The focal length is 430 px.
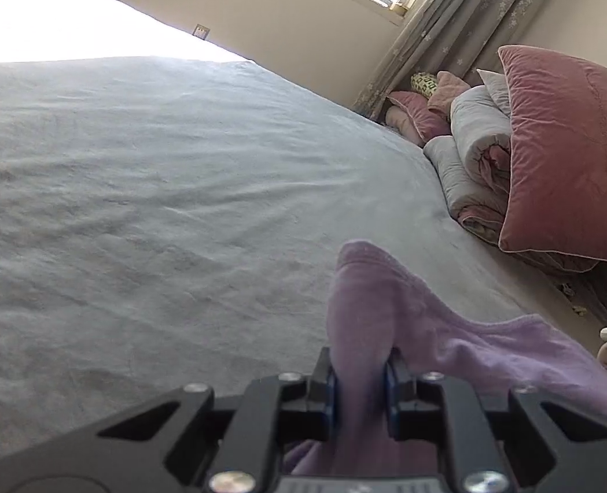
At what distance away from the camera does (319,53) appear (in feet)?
7.468

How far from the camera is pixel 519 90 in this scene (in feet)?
3.199

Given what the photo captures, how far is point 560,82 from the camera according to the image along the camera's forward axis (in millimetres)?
905

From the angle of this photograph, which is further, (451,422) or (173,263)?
(173,263)

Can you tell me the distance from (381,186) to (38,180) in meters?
0.707

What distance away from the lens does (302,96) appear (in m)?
1.327

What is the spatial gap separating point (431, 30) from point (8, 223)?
228.9 cm

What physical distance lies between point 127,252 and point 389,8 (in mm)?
2343

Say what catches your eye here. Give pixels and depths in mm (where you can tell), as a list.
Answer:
- lilac garment (455, 338)
- grey bedspread (132, 194): 463 mm

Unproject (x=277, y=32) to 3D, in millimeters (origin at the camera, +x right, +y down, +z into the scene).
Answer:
(-174, -1192, 2218)

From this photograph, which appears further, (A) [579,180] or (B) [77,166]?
(A) [579,180]

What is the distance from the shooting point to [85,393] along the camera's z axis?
0.843ft

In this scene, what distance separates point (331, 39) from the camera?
2.241 meters

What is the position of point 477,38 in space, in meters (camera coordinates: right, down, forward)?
(0.962, -1.209, 2.136)

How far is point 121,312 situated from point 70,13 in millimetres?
1005

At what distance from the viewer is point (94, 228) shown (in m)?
0.390

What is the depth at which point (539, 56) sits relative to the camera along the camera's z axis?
984 mm

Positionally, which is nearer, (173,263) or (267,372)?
(267,372)
